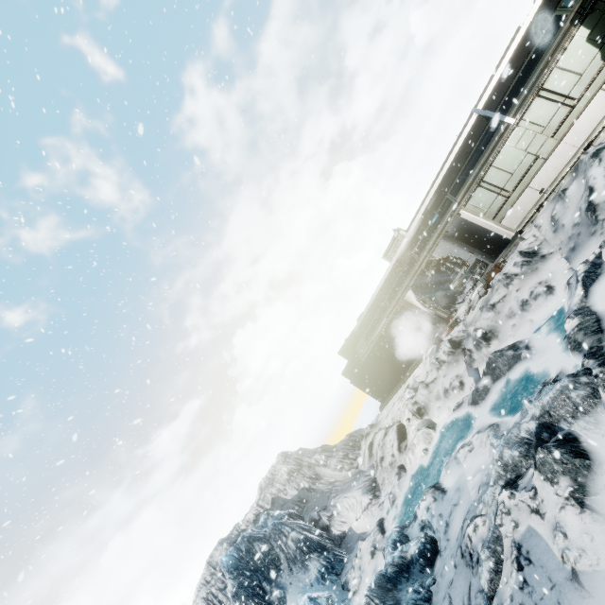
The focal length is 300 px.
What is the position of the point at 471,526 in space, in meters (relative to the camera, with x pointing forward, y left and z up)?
(7.20, -4.02, -5.32)

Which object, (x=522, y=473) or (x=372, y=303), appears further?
(x=372, y=303)

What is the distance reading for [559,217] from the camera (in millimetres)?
11258

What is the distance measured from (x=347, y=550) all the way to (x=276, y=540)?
4.51 metres

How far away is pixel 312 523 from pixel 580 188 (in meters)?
20.0

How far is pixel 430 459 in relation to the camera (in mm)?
12492

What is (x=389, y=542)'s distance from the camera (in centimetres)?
990

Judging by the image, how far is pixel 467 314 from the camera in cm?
1504

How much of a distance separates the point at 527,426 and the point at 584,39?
1354 centimetres

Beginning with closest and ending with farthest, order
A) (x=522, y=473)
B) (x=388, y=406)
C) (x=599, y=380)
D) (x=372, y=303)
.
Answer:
(x=599, y=380)
(x=522, y=473)
(x=388, y=406)
(x=372, y=303)

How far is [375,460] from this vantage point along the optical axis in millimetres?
16969

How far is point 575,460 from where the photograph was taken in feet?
18.7

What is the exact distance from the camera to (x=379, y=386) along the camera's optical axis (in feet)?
72.1

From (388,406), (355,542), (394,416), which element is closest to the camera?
(355,542)

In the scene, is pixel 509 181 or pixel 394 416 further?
pixel 394 416

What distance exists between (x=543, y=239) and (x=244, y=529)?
24.6 meters

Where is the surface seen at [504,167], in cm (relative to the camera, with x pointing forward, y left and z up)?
(1326, -885, 590)

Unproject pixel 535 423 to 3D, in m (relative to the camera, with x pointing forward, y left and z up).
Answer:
(7.09, -5.46, -2.85)

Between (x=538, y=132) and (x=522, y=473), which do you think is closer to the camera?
(x=522, y=473)

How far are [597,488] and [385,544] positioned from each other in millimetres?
7000

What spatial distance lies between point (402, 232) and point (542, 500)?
61.5 ft

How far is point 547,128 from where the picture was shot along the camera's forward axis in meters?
12.1

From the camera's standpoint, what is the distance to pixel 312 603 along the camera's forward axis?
492 inches
